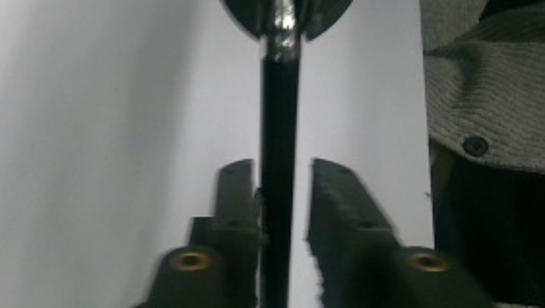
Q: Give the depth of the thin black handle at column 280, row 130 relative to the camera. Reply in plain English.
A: Measured from the camera, the thin black handle at column 280, row 130 is 8.1 cm away.
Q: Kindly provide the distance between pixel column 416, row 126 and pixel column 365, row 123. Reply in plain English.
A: Measured point to point, pixel column 416, row 126 and pixel column 365, row 123 are 2.5 cm apart.
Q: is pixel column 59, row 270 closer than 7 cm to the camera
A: No
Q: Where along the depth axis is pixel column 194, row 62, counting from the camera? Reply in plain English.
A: The camera sees pixel column 194, row 62 at a depth of 21.4 cm.
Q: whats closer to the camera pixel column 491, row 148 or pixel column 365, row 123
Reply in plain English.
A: Checking pixel column 491, row 148 against pixel column 365, row 123, the one with less depth is pixel column 365, row 123.
